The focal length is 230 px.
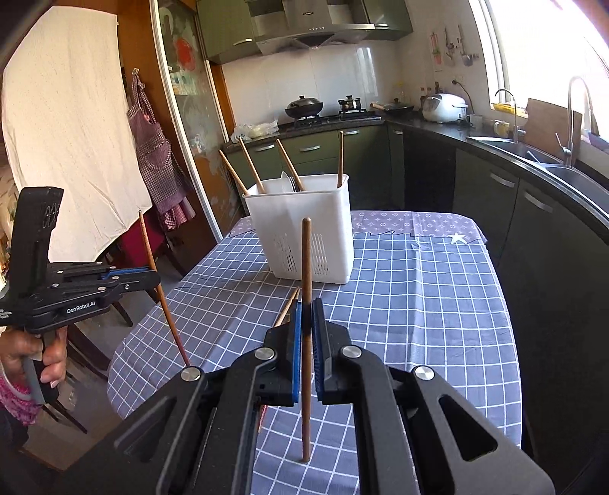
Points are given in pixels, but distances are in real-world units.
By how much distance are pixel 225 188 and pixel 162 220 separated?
1.836 ft

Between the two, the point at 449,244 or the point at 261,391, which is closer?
the point at 261,391

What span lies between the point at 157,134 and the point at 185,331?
3.876 ft

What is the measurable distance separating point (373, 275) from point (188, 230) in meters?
1.42

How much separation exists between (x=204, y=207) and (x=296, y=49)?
1728 mm

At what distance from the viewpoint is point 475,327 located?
9.33 inches

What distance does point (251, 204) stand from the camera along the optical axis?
0.32 m

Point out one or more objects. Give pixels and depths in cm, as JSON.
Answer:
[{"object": "table", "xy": [419, 305], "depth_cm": 29.4}]

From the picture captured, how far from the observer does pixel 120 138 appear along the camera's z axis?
0.87 meters

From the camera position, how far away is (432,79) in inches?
51.58

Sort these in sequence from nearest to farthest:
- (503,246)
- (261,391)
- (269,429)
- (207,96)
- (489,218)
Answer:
1. (261,391)
2. (269,429)
3. (503,246)
4. (489,218)
5. (207,96)

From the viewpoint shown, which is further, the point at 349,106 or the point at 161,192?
the point at 349,106

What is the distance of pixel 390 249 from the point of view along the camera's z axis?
1.339 feet

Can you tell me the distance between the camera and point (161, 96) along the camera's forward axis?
2.983ft

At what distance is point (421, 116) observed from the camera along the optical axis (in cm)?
142.6

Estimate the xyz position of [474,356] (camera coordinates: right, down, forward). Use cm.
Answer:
(20.9, 12.8, 20.6)

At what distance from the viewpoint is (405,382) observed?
0.06 meters

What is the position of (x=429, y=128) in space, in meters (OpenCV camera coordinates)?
(0.719, -0.693, 1.050)
